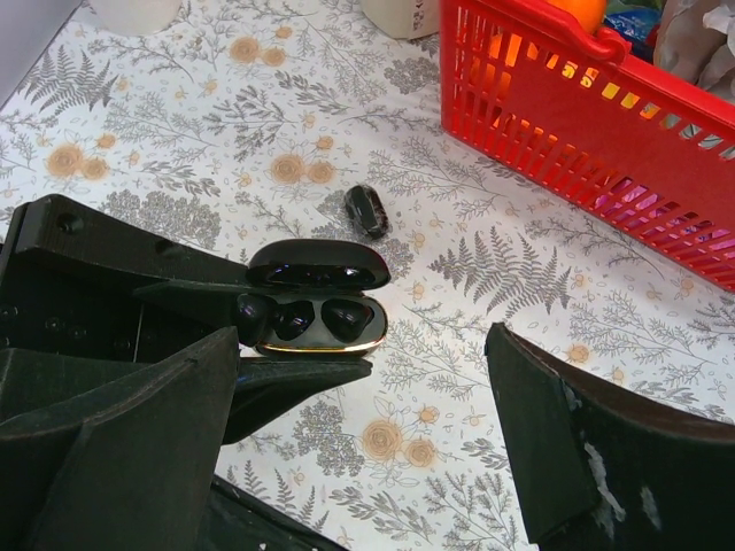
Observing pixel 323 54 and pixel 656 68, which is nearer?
pixel 656 68

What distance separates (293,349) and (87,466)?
9.9cm

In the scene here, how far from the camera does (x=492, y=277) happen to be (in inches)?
19.72

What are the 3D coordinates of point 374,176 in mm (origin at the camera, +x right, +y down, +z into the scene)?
(8, -123, 534)

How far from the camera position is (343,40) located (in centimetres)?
58.0

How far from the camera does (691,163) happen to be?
1.127ft

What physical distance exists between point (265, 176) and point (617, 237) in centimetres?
41.2

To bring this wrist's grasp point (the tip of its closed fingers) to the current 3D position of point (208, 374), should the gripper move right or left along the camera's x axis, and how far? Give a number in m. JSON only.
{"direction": "left", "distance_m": 0.041}

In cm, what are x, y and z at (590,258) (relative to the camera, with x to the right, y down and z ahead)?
(24.9, -2.4, 50.2)

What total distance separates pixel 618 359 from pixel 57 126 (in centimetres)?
72.2

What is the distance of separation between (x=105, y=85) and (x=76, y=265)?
549mm

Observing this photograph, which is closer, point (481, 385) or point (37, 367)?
point (37, 367)

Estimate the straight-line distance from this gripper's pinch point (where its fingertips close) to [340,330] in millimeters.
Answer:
19

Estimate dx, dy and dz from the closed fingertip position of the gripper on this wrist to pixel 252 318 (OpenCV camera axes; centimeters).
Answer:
(-4.1, -0.5, 1.7)

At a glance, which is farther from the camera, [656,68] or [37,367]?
[656,68]

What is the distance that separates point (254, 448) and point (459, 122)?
0.412 metres

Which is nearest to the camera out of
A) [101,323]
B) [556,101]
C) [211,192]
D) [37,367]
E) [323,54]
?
[37,367]

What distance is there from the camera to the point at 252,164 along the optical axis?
1.782ft

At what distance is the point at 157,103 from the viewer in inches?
22.37

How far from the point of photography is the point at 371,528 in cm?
44.6

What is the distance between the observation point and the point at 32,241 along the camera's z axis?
0.141m

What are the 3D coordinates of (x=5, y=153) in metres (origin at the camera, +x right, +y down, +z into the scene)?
(-0.456, -0.160, 0.560)

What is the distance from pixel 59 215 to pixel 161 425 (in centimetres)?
9.6

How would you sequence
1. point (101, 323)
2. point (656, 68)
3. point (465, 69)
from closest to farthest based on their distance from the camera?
point (101, 323), point (656, 68), point (465, 69)

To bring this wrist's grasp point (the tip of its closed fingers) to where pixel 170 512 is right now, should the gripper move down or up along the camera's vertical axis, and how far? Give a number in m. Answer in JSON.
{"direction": "down", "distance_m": 0.031}

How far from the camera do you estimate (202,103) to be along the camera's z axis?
0.565 metres

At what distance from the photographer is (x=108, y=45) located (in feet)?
1.943
